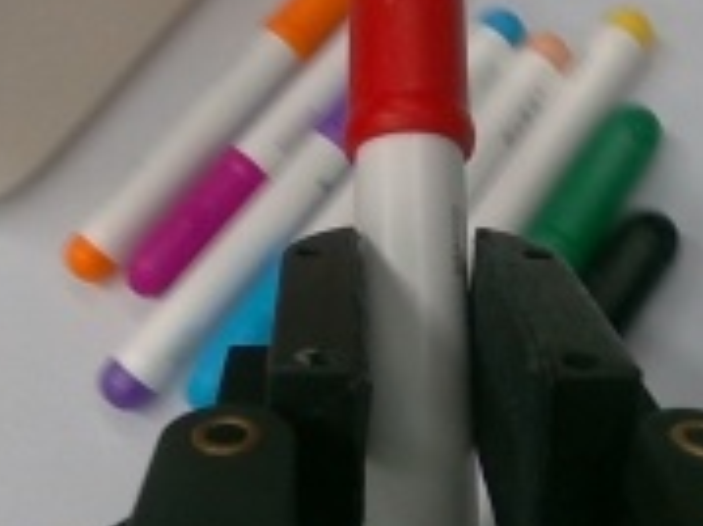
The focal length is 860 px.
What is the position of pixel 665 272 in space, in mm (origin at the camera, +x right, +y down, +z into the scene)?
(75, 2, 207)

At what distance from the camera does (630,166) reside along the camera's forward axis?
0.704 feet

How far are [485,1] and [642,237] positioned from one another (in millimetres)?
94

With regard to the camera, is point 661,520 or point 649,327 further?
point 649,327

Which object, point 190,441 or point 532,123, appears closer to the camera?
point 190,441

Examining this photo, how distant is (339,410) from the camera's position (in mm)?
74

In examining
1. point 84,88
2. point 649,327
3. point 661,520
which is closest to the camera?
point 661,520

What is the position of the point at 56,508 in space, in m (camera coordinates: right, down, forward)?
(-0.078, 0.065, 0.225)

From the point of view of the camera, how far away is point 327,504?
76 mm

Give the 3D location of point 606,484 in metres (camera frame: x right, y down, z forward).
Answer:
(0.022, 0.019, 0.074)

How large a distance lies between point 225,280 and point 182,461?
0.160 m

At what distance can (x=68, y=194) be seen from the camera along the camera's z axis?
0.261 metres

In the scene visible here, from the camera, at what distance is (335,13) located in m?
0.252

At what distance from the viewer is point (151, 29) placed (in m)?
0.261

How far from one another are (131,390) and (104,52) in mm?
101

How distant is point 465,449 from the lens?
92 mm

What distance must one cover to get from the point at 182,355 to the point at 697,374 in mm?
127

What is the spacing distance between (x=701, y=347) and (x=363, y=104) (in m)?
0.131

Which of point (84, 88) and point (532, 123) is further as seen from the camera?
point (84, 88)

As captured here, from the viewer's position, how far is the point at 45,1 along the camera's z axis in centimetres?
22.1

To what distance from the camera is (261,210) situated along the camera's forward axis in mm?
230

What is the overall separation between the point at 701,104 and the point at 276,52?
0.119 meters

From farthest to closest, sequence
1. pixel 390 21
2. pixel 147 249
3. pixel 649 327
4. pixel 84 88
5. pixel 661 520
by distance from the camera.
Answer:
pixel 84 88
pixel 147 249
pixel 649 327
pixel 390 21
pixel 661 520
